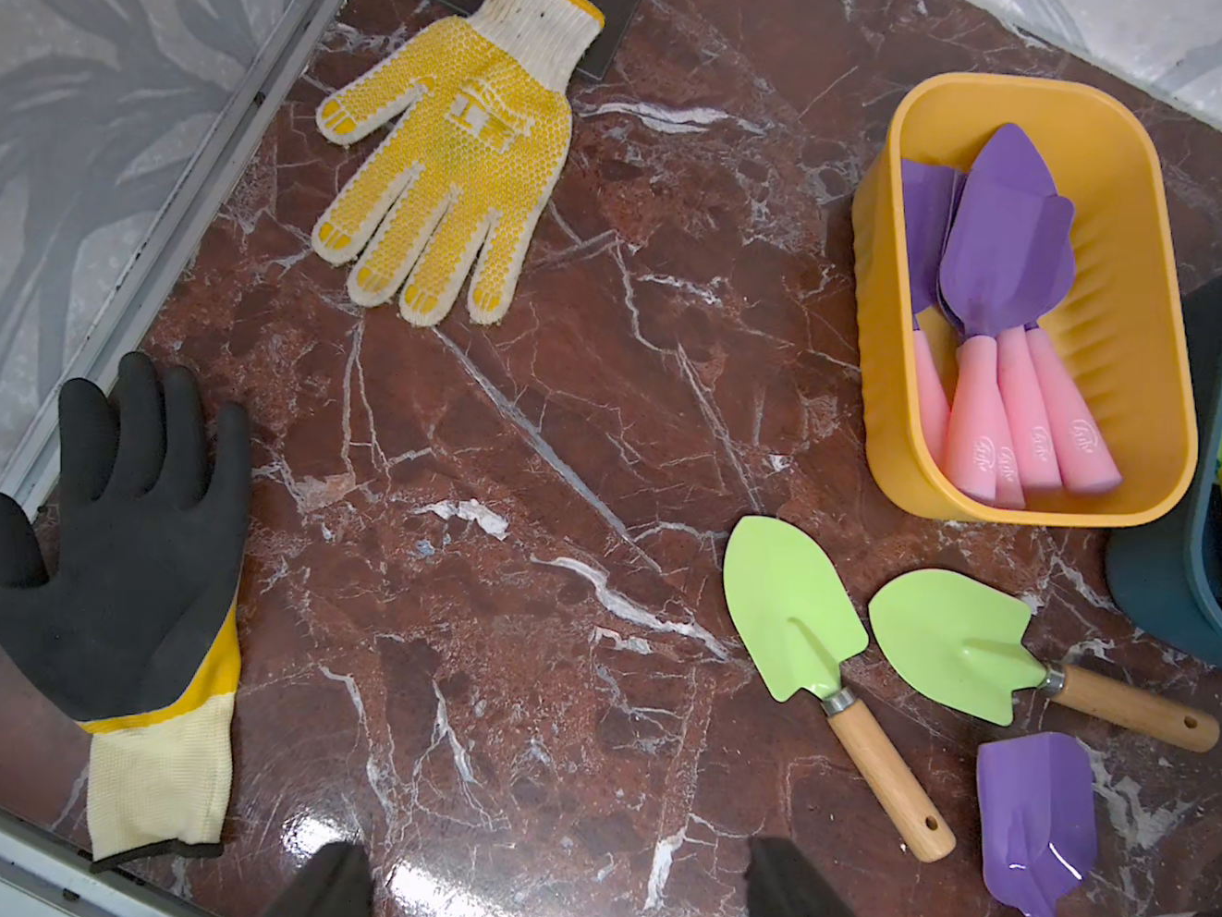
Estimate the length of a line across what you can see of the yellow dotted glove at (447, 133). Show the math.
True span ≈ 14.5 cm
Opposite edges: (337, 91), (556, 175)
Span in pixels = √((556 - 337)² + (175 - 91)²) = 235 px
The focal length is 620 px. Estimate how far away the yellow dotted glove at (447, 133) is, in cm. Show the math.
Distance from the camera = focal length · true span / span in pixels = 620 · 14.5 / 235 = 38.3 cm
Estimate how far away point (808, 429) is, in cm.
38.8
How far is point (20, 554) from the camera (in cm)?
30.9
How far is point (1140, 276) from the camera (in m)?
0.363
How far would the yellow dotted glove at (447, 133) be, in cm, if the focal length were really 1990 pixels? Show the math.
Distance from the camera = focal length · true span / span in pixels = 1990 · 14.5 / 235 = 122.8 cm
